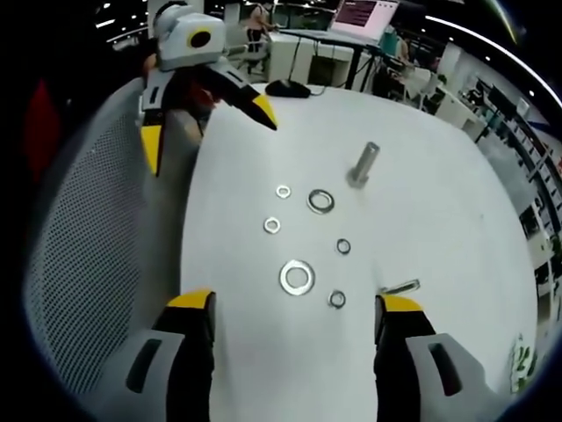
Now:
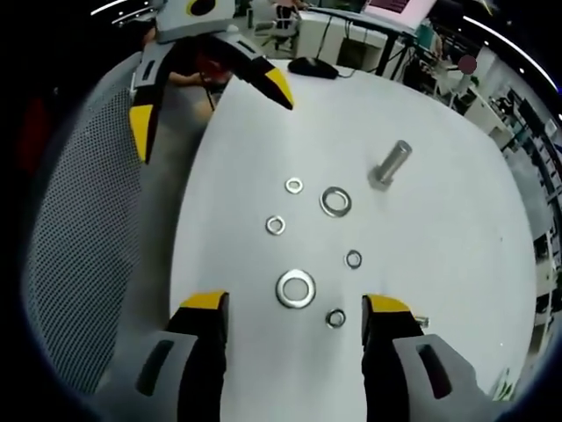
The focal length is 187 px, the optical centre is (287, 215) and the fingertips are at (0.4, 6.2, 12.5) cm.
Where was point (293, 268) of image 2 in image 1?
[292, 259]
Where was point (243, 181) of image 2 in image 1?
[239, 192]
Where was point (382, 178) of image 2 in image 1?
[358, 177]
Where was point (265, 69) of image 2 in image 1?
[252, 96]
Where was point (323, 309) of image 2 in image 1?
[324, 293]
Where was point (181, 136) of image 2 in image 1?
[177, 154]
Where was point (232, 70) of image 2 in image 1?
[223, 98]
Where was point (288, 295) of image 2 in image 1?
[290, 283]
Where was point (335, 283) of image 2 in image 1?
[331, 268]
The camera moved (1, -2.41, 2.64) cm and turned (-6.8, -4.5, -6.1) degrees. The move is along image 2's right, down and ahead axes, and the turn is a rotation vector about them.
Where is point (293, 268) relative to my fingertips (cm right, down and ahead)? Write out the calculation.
Match in image 1: (292, 259)
Lens distortion: small
Corrected for the turn = (292, 259) rotated by (6.8, 4.5, 6.1) degrees = (303, 237)
Shift in y = 237 − 268 = -31 px
Pixels from centre = 237 − 215 = 22 px
Depth = (focal length × move down − pixels from centre × move ahead) ÷ shift = (187 × (-2.41) − 22 × 2.64) ÷ (-31) = (-450.67 − 58.08) ÷ (-31) = -508.75 ÷ (-31) = 16.4 cm
Right of the camera ≈ 0.5 cm
Down from the camera ≈ 4.8 cm
From the fingertips = (right, down, depth) − fingertips = (0.5, 4.8, 16.4) − (0.4, 6.2, 12.5) = (0.1, -1.4, 3.9) cm
If I closed now, would that point be between the fingertips? no
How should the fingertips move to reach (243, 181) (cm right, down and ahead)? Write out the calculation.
Match in image 1: (239, 192)
Lens distortion: small
Corrected for the turn = (239, 192) rotated by (6.8, 4.5, 6.1) degrees = (257, 165)
Shift in y = 165 − 181 = -16 px
Pixels from centre = 165 − 215 = -50 px
Depth = (focal length × move down − pixels from centre × move ahead) ÷ shift = (187 × (-2.41) − (-50) × 2.64) ÷ (-16) = (-450.67 − (-132)) ÷ (-16) = -318.67 ÷ (-16) = 19.9 cm
Right of the camera = (x − centre x) × depth ÷ focal length = (243 − 287) × 19.9 ÷ 187 = -4.7 cm
Down from the camera = (y − centre y) × depth ÷ focal length = (181 − 215) × 19.9 ÷ 187 = -3.6 cm
From the fingertips = (right, down, depth) − fingertips = (-4.7, -3.6, 19.9) − (0.4, 6.2, 12.5) = (-5.1, -9.8, 7.4) cm
If I closed now, would that point be between the fingertips? no
